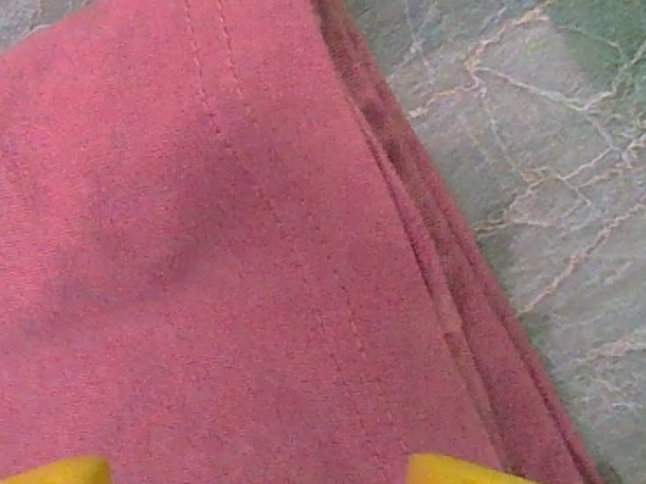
[request] Along the viewing direction, how far away is point (529, 404)? Answer in cm. Number only.
[reply] 12.8
[request] Find the distance between point (597, 374) and the camera. Answer in cm. Number only.
[reply] 12.8
[request] Compute the depth of point (118, 437) in camera coordinates. Answer in cm. Number only.
[reply] 14.1
[request] Check whether the distance from the camera to point (457, 104) exceeds 9 cm. Write 1 for yes and 0 for no.
[reply] 1
[request] What depth would a depth sensor at the camera report for point (452, 442)? Answer in cm. Number only.
[reply] 12.7
[request] Is the camera more than 19 cm away from point (604, 409)? Write 1 for yes and 0 for no.
[reply] 0
[request] Estimate the camera's range to point (197, 277). Answer in cm. Number only.
[reply] 13.3
[request] Distance between point (197, 277) and point (529, 404) please
Answer in cm. Number only.
[reply] 6.5
